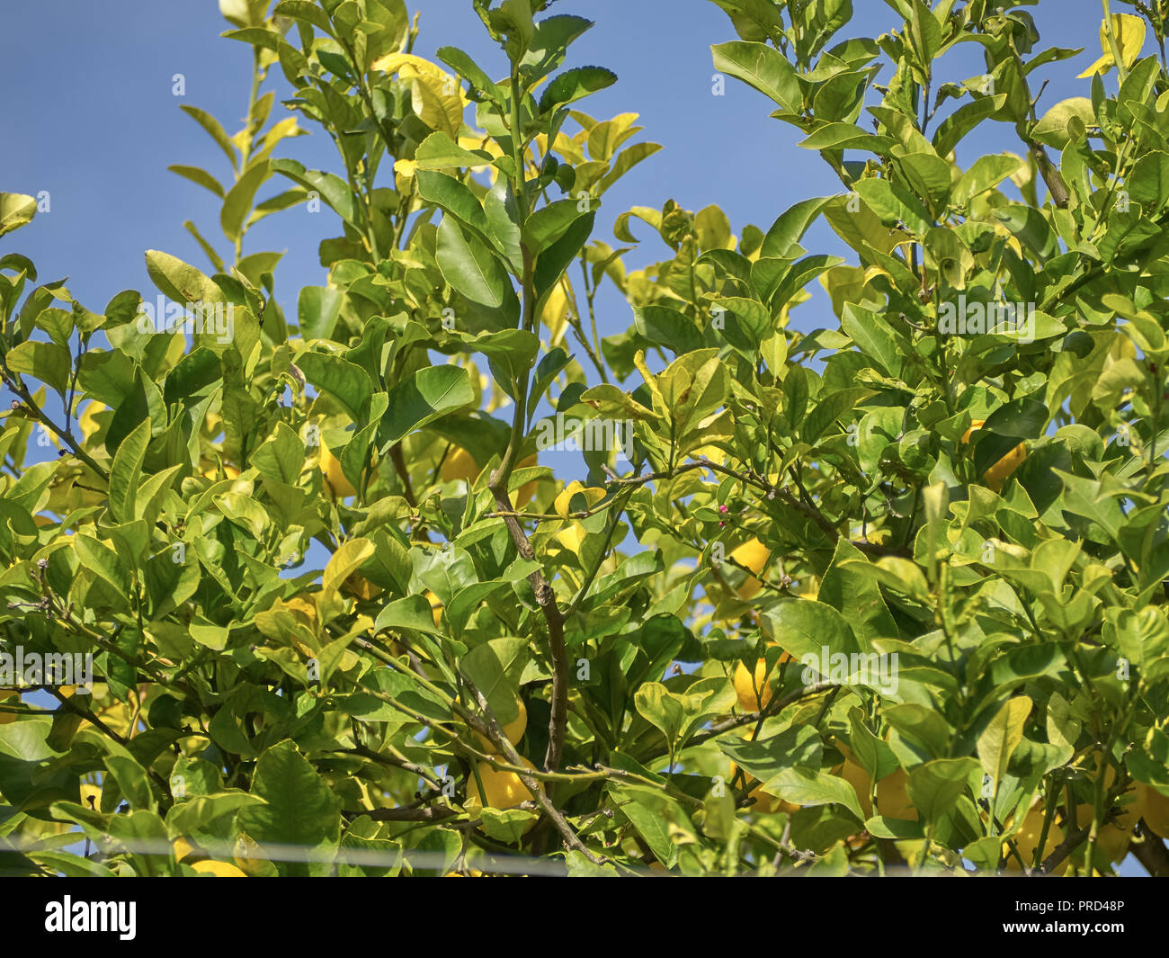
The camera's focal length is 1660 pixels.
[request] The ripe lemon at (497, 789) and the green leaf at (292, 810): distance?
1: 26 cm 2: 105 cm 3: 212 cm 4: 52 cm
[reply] 1: 26 cm
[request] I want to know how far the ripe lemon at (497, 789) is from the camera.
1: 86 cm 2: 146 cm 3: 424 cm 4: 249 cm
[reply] 2: 146 cm
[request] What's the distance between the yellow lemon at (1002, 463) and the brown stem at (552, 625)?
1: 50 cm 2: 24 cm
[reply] 1: 50 cm
